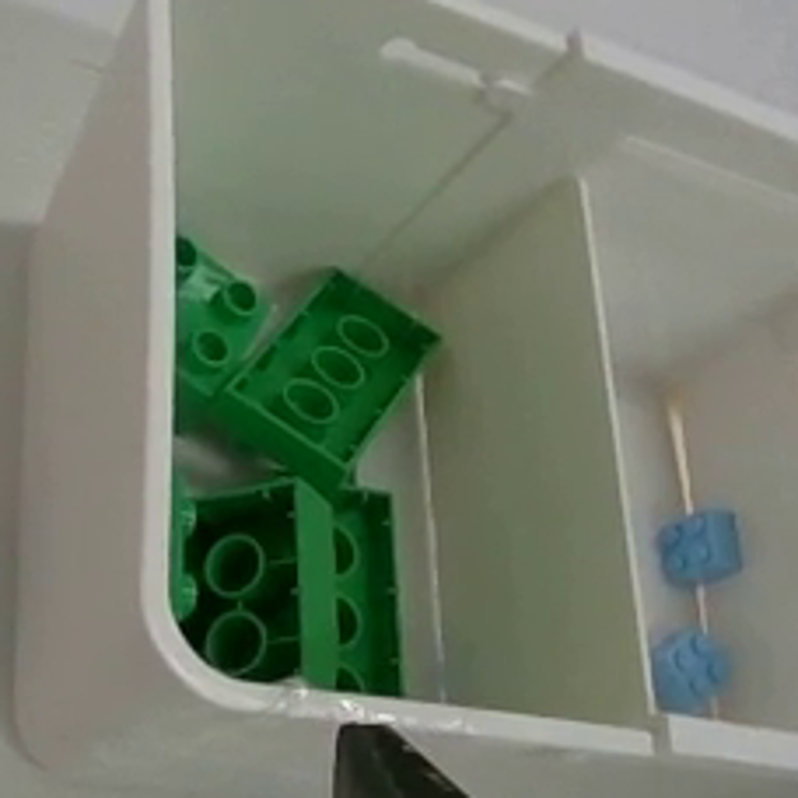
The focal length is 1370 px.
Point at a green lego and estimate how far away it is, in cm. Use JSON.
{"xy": [306, 407], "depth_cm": 30.2}
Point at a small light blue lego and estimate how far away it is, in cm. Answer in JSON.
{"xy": [701, 551], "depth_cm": 34.8}
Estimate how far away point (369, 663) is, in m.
0.295
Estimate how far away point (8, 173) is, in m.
0.308
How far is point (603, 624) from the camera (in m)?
0.266
